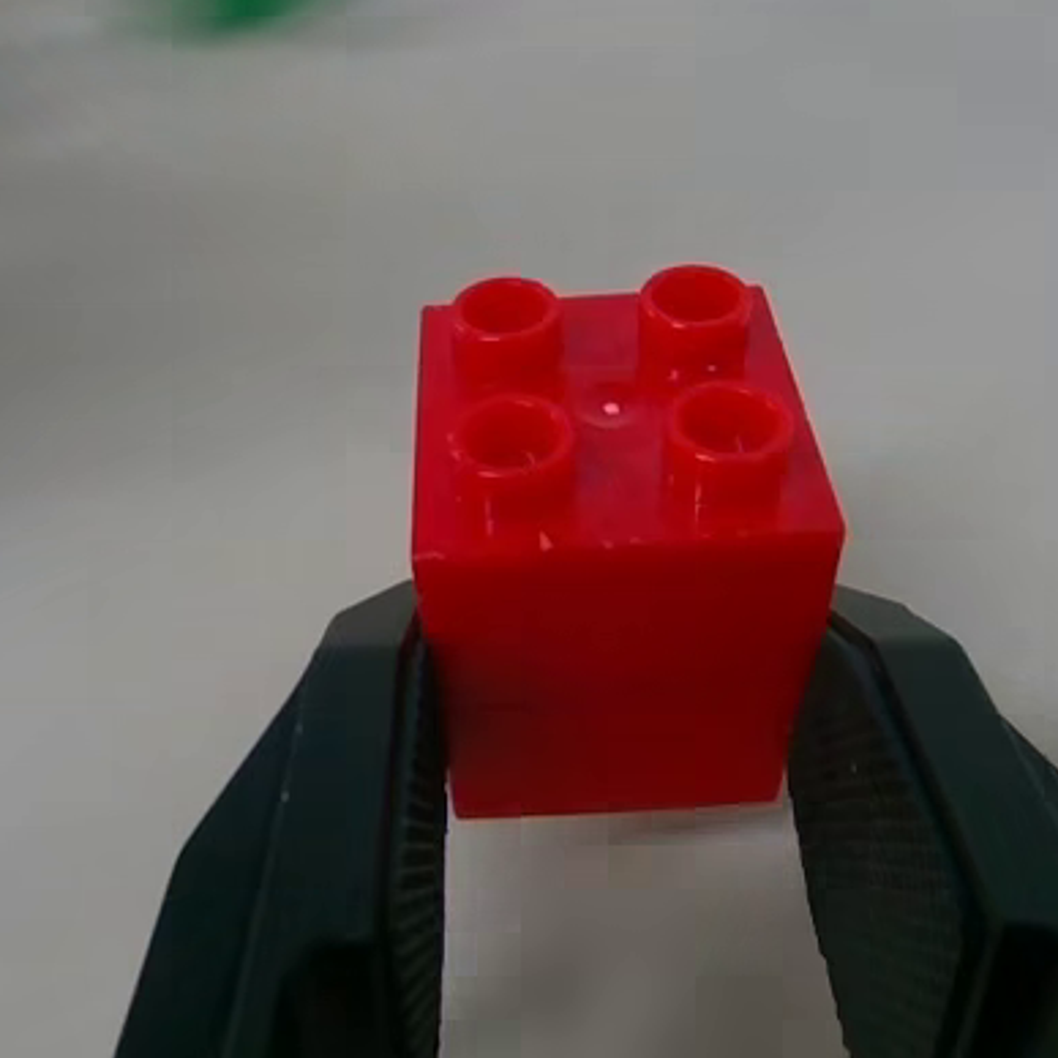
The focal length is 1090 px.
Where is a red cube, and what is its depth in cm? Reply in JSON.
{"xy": [625, 516], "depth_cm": 7.7}
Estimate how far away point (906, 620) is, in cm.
8.0
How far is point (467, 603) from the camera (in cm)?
7.9
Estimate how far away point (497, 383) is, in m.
0.087
